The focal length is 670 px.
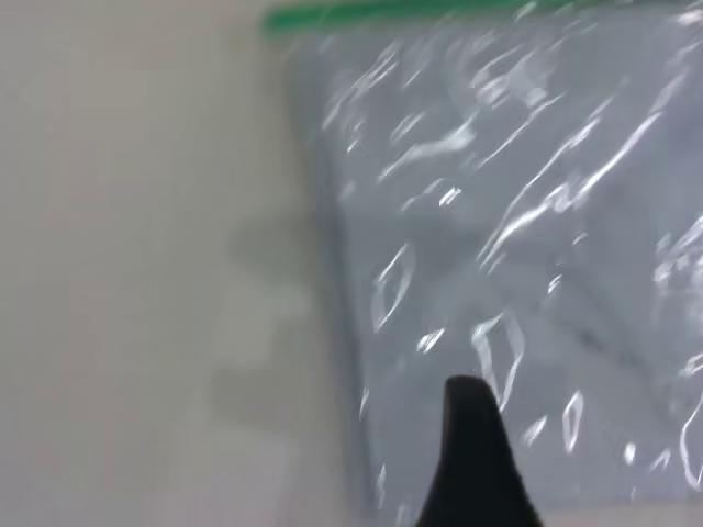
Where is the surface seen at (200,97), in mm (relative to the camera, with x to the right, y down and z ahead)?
(-70, -77, 298)

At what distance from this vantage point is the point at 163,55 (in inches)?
11.67

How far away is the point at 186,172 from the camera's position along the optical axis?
298 mm

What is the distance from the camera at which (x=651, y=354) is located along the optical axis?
0.306m

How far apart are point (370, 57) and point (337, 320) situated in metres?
0.118

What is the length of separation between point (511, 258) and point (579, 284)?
0.108 ft

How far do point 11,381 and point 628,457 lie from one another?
0.276 metres

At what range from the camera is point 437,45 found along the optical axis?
0.302 m

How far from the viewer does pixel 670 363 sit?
12.05 inches

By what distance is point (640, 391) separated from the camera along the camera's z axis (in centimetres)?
30.6

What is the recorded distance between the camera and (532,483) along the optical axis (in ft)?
0.995

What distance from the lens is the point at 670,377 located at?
0.306m

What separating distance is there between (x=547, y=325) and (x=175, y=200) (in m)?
0.175

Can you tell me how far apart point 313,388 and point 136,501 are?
0.304ft

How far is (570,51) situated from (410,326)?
0.471 feet

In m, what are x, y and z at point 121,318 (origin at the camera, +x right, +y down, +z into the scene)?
(-0.105, 0.021, 0.299)

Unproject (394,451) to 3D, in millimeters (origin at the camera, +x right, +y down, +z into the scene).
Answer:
(16, 81, 303)

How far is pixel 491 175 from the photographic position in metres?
0.302
